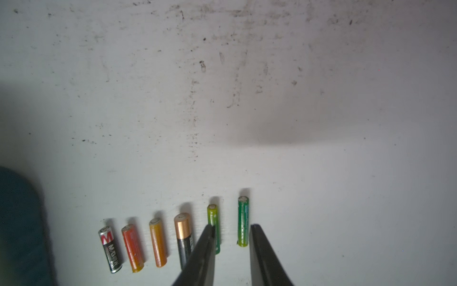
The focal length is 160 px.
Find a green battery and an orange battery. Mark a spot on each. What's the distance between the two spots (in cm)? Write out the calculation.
Green battery: at (243, 200), depth ≈ 14.6 cm
Orange battery: at (129, 230), depth ≈ 15.2 cm
Difference across the image ≈ 11.2 cm
Depth difference = 15.2 - 14.6 = 0.6 cm
Total distance = √(difference across the image² + depth difference²) = √(11.2² + 0.6²) = 11.2 cm
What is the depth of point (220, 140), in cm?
14.6
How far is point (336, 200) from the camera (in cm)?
15.1
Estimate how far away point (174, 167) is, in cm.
15.0
